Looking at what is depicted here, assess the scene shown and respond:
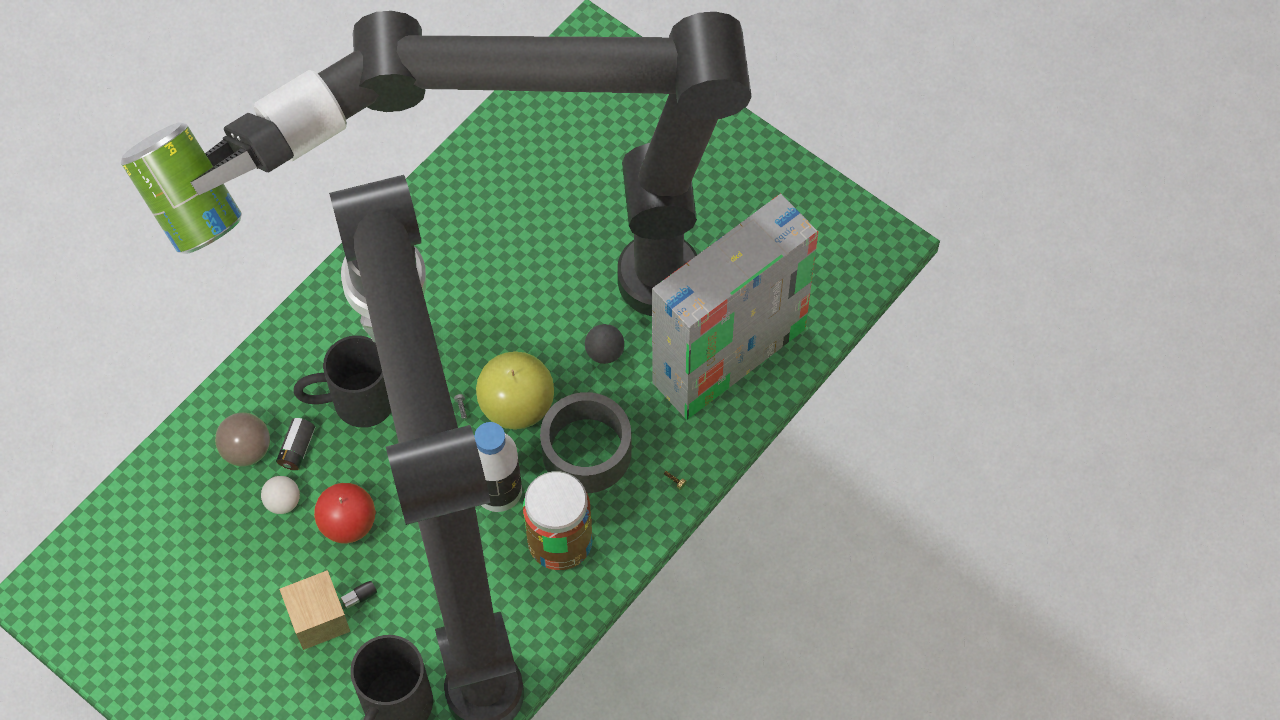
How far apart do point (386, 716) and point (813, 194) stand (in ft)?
2.513

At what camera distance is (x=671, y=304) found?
221.6 cm

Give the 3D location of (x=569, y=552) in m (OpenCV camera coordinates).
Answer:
(-0.071, 0.195, 2.283)

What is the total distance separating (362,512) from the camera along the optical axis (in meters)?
2.305

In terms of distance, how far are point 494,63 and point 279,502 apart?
51.7 centimetres

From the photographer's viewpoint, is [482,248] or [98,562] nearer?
[98,562]

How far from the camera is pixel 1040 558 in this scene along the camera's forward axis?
308.9cm

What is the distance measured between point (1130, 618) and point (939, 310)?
523 millimetres

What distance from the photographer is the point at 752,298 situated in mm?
2264

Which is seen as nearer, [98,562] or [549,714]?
[98,562]

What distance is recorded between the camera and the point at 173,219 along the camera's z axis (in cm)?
217.2

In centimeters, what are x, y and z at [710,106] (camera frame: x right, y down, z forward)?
(6.6, -23.6, 209.2)

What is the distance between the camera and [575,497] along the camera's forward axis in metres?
2.239

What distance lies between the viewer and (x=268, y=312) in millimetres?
3262

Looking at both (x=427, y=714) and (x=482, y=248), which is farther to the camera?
(x=482, y=248)

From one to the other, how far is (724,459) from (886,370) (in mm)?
878

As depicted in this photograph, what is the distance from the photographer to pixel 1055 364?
3.218 metres

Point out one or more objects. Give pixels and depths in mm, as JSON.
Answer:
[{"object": "box", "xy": [732, 306], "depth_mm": 2242}]
